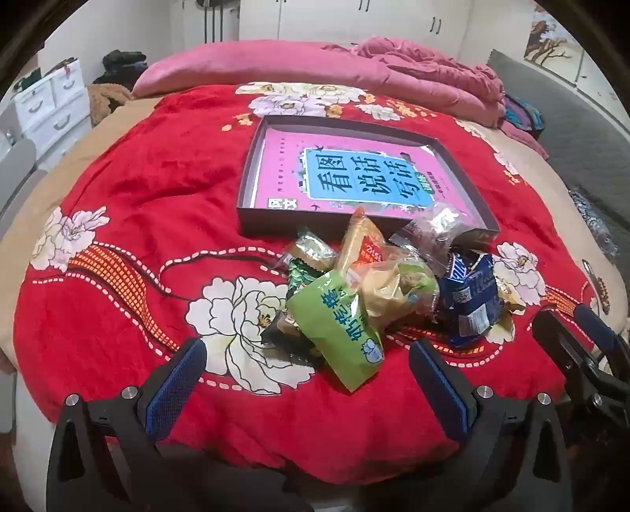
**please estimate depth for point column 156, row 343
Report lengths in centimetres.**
14.6 cm

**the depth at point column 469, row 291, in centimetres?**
16.1 cm

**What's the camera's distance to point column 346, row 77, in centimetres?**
52.3 cm

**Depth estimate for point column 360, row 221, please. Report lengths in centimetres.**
18.7 cm

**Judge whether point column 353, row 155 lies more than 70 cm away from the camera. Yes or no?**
no

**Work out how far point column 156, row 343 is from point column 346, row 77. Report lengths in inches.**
29.0 in

